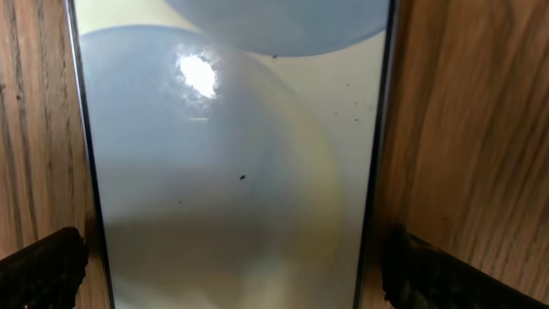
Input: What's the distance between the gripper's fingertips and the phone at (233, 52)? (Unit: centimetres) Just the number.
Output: 5.7
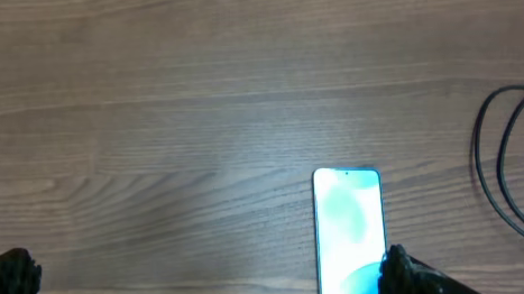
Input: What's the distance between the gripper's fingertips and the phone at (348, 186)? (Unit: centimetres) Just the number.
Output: 35.2
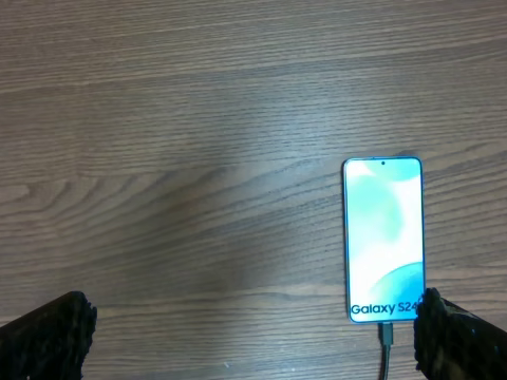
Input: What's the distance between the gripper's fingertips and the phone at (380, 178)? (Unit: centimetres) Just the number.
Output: 26.1
